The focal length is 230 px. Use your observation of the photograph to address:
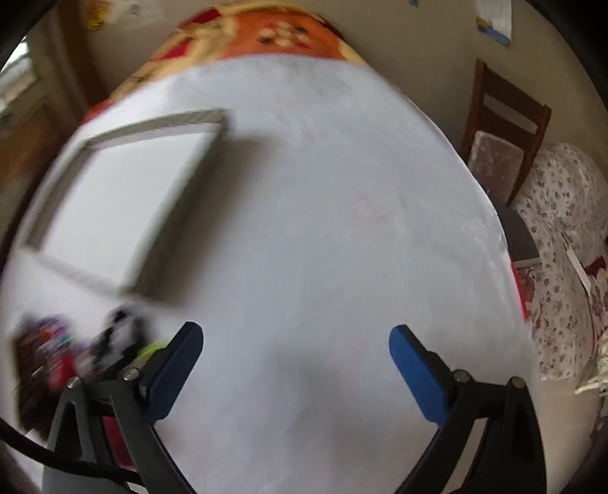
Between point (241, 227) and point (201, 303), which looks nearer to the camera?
point (201, 303)

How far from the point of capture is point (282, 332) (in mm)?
153

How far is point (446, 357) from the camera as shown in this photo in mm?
137

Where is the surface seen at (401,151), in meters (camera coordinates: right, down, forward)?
(0.130, -0.130, 0.237)

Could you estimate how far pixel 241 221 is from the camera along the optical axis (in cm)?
19.6

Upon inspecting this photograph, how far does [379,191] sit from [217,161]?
0.18m

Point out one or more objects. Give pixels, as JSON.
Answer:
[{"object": "black cable", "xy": [57, 462]}]

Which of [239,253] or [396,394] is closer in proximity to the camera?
[396,394]

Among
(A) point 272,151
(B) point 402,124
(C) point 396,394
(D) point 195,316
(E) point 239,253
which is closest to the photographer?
(C) point 396,394

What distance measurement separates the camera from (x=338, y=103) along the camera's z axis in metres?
0.27

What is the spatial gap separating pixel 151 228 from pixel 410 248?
0.789ft

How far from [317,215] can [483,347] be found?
18.9 centimetres

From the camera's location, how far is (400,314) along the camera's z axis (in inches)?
6.12

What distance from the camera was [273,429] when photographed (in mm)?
123

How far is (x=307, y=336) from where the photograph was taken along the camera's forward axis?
152 millimetres

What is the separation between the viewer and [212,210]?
20.3 centimetres

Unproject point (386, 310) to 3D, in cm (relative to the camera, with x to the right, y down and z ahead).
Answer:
(6.8, 3.7, 15.8)

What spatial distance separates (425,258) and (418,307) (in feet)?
0.15
